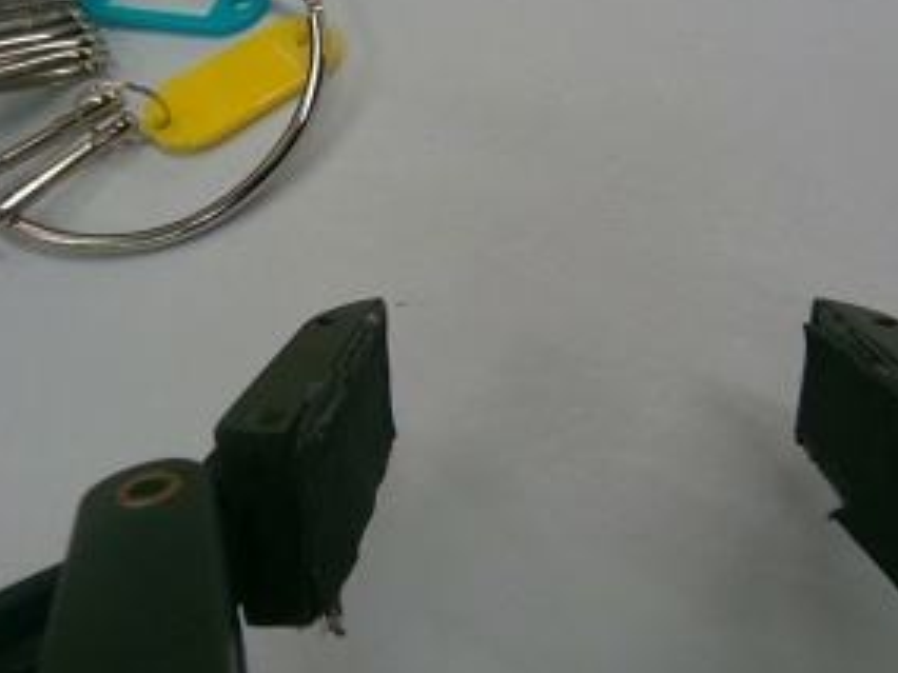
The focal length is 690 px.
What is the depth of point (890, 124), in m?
0.15
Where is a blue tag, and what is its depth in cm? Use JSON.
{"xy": [238, 11], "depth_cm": 17.0}
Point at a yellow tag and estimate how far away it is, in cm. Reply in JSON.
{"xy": [229, 93], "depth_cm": 15.5}
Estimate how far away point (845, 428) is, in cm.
8.3
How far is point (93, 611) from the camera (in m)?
0.05
